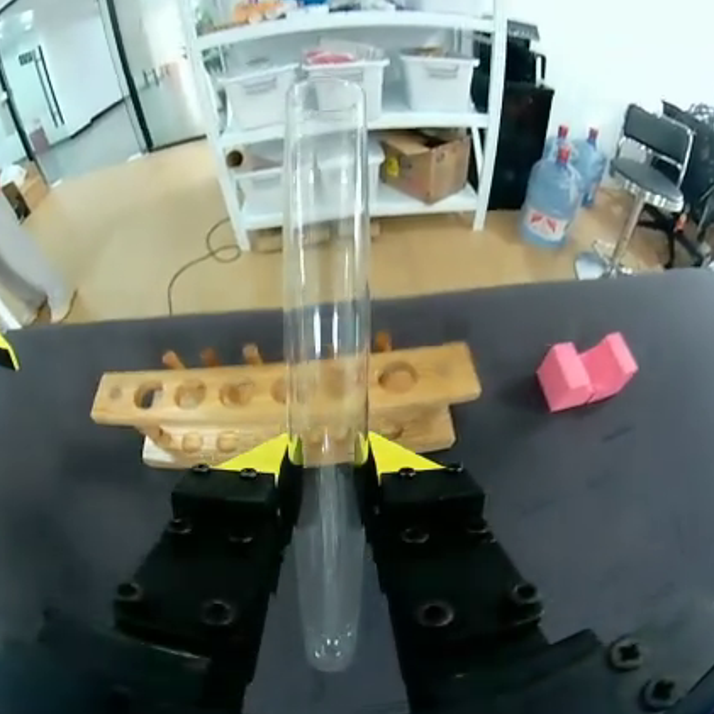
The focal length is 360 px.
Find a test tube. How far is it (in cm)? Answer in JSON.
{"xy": [324, 226], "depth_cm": 9.4}
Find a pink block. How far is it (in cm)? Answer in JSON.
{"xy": [562, 377], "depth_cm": 23.6}
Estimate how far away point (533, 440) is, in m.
0.239
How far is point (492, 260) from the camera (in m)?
1.497
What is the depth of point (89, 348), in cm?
32.8
